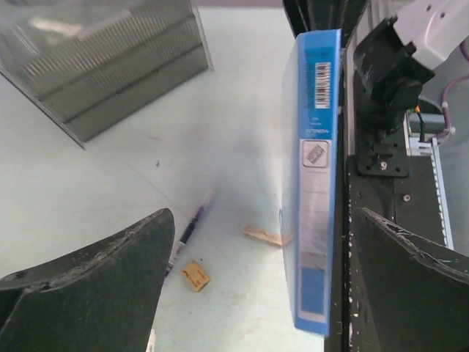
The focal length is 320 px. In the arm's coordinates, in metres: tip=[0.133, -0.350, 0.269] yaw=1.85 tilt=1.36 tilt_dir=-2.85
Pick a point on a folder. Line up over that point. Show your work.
Folder: at (314, 182)
Going straight down, the gripper lands at: (276, 291)
Error right in the picture ≈ 0.028 m
Error up in the picture ≈ 0.018 m
Picture right, in the arm's axes = (cos(yaw), sin(yaw)) = (cos(1.85), sin(1.85)) = (-0.276, 0.961)
Picture up, in the arm's axes = (-sin(yaw), cos(yaw)) = (-0.961, -0.276)
Move = error right * picture right + error up * picture up = 0.028 * (-0.276, 0.961) + 0.018 * (-0.961, -0.276) = (-0.025, 0.022) m
New position = tip + move = (0.133, -0.350) + (-0.025, 0.022) = (0.108, -0.328) m
Length of the move = sqrt((-0.025)^2 + 0.022^2) = 0.033 m
Lined up already (within 0.02 m)? 0.033 >= 0.02, so no
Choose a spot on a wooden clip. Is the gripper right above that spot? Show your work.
Wooden clip: at (265, 235)
Going straight down, the gripper lands at: (276, 291)
Error right in the picture ≈ -0.012 m
Error up in the picture ≈ 0.065 m
Picture right, in the arm's axes = (cos(yaw), sin(yaw)) = (cos(1.85), sin(1.85)) = (-0.276, 0.961)
Picture up, in the arm's axes = (-sin(yaw), cos(yaw)) = (-0.961, -0.276)
Move = error right * picture right + error up * picture up = -0.012 * (-0.276, 0.961) + 0.065 * (-0.961, -0.276) = (-0.059, -0.029) m
New position = tip + move = (0.133, -0.350) + (-0.059, -0.029) = (0.074, -0.379) m
Length of the move = sqrt((-0.059)^2 + (-0.029)^2) = 0.066 m
Lined up (within 0.02 m)? 0.066 >= 0.02, so no
